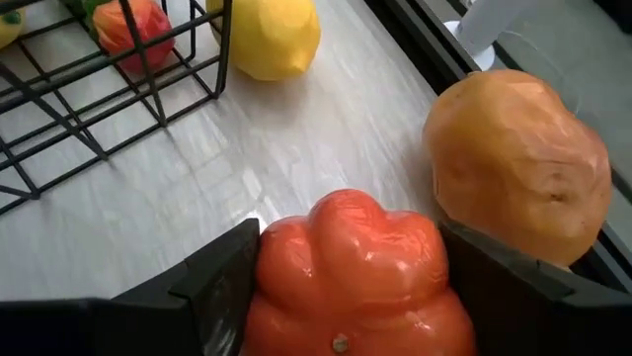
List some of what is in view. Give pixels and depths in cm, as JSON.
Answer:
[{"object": "red pepper", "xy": [352, 272], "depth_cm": 8.5}, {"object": "orange fruit", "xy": [518, 162], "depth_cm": 13.6}]

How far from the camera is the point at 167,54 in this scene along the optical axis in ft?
0.550

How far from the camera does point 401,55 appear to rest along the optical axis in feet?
0.676

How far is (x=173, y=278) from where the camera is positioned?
6.7 centimetres

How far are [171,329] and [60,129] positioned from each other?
14.3cm

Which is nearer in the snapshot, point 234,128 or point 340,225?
point 340,225

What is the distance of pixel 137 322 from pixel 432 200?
0.157 meters

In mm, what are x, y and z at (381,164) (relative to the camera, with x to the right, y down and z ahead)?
(34, -8, 176)

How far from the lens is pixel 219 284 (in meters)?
0.073

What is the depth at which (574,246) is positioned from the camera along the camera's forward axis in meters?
0.140

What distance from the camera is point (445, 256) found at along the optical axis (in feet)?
0.309

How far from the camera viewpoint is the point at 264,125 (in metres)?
0.171

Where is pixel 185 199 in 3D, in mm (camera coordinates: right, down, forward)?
(-62, 9, 150)

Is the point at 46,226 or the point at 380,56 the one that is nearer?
the point at 46,226

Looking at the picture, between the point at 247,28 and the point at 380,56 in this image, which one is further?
the point at 380,56

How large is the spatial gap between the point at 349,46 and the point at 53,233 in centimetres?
18.0

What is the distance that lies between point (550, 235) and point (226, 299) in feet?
0.442

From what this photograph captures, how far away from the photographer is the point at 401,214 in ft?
0.339
